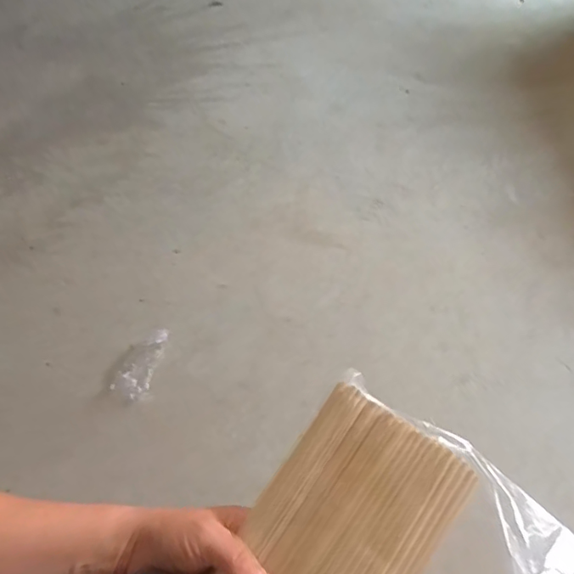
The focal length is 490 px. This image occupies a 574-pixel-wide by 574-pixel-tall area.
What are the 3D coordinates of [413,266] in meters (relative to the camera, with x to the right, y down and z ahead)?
(0.447, -0.073, 1.727)

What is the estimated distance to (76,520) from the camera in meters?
0.358

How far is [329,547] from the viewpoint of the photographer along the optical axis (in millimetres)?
338

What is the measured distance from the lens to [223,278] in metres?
1.684

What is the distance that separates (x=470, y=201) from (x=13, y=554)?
5.872 feet

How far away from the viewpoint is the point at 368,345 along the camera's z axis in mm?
1453

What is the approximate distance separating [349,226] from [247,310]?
45.6cm

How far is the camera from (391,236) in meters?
1.723

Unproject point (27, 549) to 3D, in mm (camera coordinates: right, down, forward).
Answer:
(-179, 182, 339)

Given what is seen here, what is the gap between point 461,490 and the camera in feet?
1.084

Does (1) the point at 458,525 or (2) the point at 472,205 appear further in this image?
(2) the point at 472,205

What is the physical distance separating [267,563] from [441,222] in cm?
158.4

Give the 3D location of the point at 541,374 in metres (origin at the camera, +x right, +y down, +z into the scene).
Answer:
(0.745, 0.255, 1.435)

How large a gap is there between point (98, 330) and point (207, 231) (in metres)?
0.516

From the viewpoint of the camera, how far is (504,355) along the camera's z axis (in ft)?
4.780

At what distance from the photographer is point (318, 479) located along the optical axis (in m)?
0.354

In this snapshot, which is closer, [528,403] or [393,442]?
[393,442]

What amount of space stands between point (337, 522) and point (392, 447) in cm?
6.4

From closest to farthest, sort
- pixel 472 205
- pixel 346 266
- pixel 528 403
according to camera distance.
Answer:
pixel 528 403, pixel 346 266, pixel 472 205

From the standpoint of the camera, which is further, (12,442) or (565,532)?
(12,442)

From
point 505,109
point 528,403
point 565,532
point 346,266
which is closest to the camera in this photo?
point 565,532

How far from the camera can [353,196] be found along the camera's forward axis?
1.720 meters

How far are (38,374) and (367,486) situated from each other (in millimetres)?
1455
